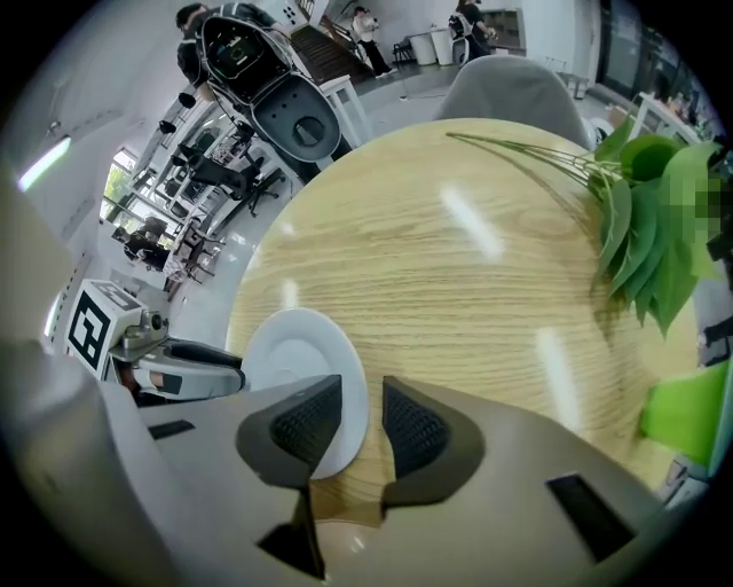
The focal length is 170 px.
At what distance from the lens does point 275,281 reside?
0.20 meters

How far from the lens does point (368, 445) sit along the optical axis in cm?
10.4

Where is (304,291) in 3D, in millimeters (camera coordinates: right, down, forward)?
(-63, 0, 177)

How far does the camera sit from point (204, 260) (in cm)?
247.2

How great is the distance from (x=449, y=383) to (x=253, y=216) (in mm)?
2698

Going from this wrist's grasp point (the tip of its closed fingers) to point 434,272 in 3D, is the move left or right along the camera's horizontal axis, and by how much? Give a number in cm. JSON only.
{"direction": "right", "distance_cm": 6.2}

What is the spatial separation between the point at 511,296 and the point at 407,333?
7.9 centimetres

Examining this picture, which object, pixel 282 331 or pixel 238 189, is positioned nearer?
pixel 282 331

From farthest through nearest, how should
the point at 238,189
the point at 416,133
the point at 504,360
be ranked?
the point at 238,189 → the point at 416,133 → the point at 504,360

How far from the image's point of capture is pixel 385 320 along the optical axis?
131 millimetres

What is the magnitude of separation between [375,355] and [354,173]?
0.760ft

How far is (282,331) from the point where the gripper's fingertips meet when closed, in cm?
8.6

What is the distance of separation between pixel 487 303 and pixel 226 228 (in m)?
3.58

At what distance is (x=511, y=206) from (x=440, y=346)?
0.14 m

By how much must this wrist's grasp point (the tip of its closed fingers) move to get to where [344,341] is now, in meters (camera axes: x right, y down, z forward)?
(-0.008, -0.015, 0.021)

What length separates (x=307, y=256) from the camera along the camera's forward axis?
7.62 inches

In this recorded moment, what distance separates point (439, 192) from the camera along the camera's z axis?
0.15 m

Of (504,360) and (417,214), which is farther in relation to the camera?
(417,214)

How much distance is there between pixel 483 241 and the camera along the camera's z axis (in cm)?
11.9

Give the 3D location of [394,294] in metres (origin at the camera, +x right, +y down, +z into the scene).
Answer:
(0.025, 0.002, 0.135)

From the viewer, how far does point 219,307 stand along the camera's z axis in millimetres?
1728

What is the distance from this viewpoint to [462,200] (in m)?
0.14

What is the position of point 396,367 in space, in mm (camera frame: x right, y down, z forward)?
(24, 54, 117)

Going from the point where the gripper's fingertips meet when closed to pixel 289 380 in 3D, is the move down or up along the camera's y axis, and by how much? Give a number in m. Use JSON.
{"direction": "down", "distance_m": 0.027}

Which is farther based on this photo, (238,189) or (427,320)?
(238,189)

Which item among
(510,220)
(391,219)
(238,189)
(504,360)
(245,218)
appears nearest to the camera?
(504,360)

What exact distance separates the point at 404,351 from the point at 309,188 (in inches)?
10.71
